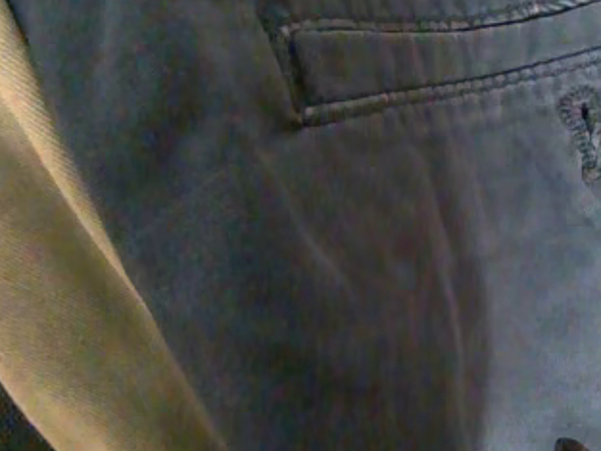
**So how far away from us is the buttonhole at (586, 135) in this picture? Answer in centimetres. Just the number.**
12.0

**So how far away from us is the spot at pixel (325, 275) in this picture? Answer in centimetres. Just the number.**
10.4

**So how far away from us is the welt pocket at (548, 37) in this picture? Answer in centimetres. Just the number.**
12.1

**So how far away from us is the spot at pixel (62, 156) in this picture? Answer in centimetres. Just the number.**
10.1

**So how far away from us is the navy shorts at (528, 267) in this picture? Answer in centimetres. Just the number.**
11.8

